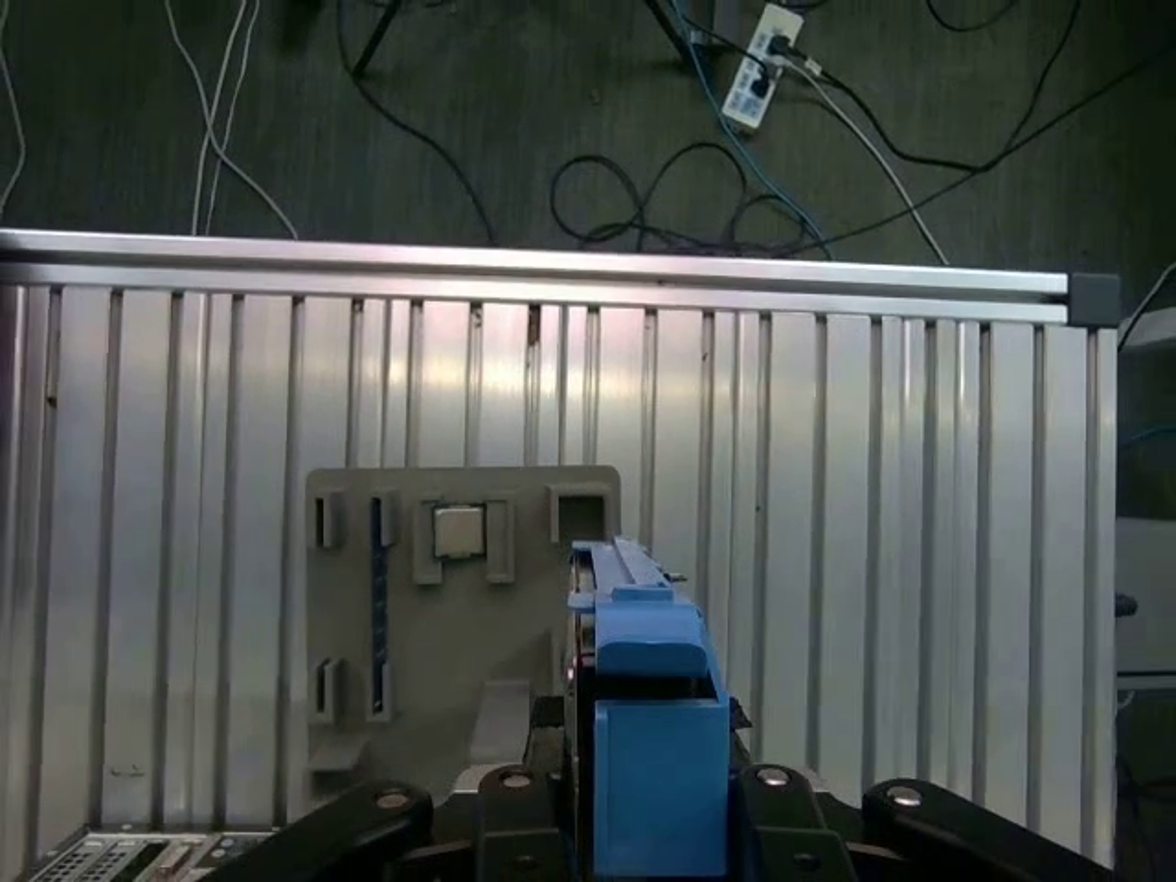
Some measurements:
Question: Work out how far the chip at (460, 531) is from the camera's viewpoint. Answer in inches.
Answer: The camera is 18.7 in from the chip at (460, 531).

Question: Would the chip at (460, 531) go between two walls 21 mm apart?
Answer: no

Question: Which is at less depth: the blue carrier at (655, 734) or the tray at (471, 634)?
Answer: the blue carrier

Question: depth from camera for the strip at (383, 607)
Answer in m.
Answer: It's about 0.476 m away.

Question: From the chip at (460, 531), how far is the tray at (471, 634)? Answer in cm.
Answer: 6.9 cm

